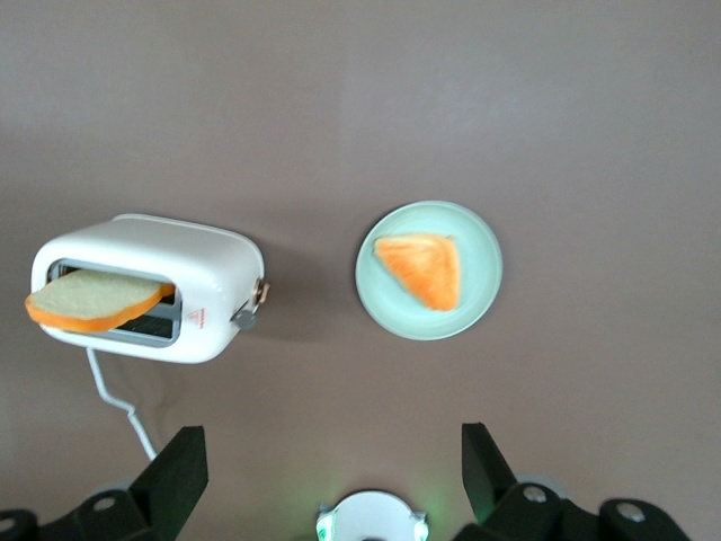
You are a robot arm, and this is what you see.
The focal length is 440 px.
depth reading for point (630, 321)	25.2 inches.
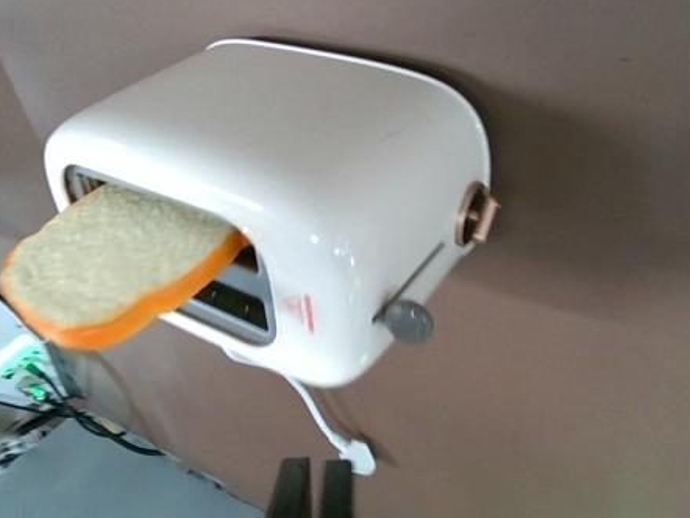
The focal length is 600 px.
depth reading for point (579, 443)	17.9 inches.
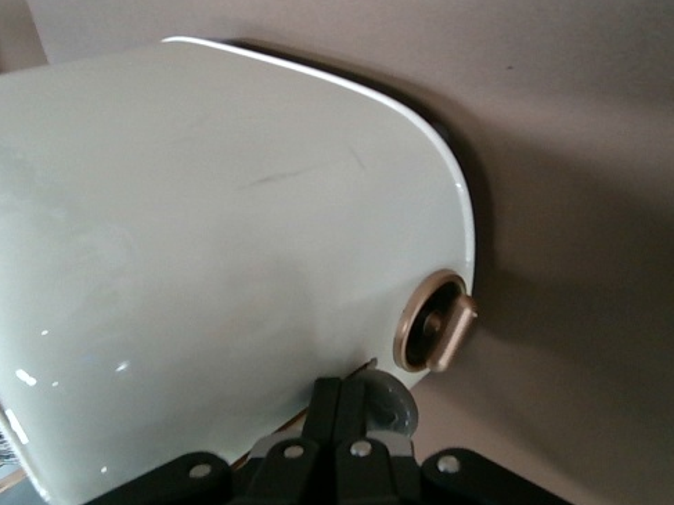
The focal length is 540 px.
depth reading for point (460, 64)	7.2 inches.
